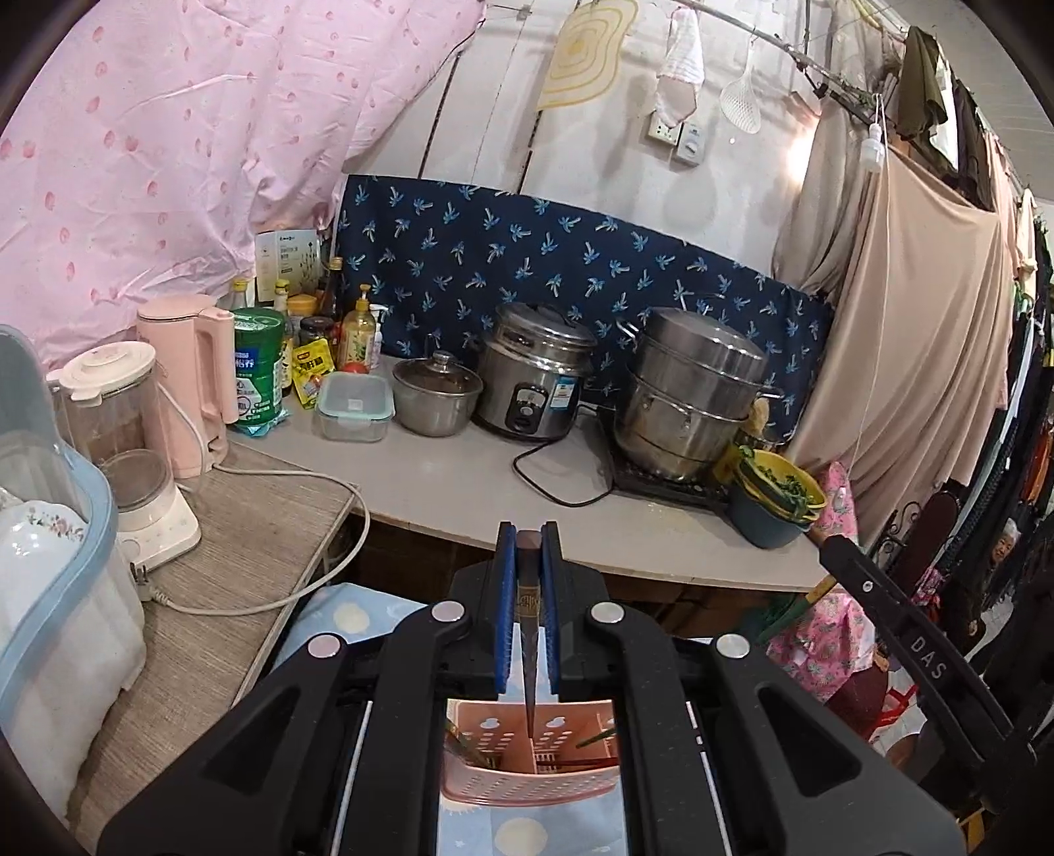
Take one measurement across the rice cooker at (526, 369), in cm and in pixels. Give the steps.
True size ≈ 22.6 cm
Edges: (482, 353), (581, 390)
Size in pixels = √((581 - 482)² + (390 - 353)²) = 106 px
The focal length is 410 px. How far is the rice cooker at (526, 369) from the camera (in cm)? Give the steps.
Depth = focal length · true size / size in pixels = 410 · 22.6 / 106 = 87.4 cm
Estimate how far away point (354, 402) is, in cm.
70.6
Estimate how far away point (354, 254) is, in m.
0.982
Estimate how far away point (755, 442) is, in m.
0.893
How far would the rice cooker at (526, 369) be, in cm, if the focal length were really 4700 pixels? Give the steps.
Depth = focal length · true size / size in pixels = 4700 · 22.6 / 106 = 1002.1 cm
